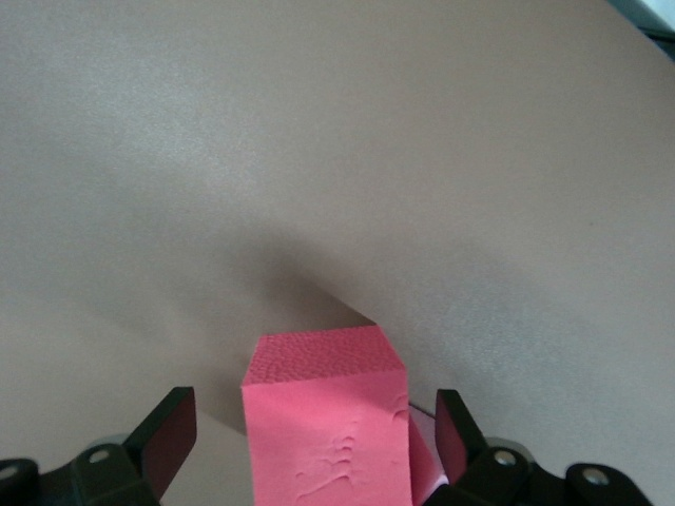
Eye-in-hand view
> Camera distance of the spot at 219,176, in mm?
Approx. 195 millimetres
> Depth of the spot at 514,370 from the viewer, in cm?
Approx. 21.9 centimetres
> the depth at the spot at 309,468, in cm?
Approx. 15.2 centimetres
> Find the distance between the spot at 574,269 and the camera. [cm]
Approx. 21.5 centimetres
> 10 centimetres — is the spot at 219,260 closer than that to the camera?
No
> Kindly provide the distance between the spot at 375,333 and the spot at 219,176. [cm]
Approx. 10.6 centimetres
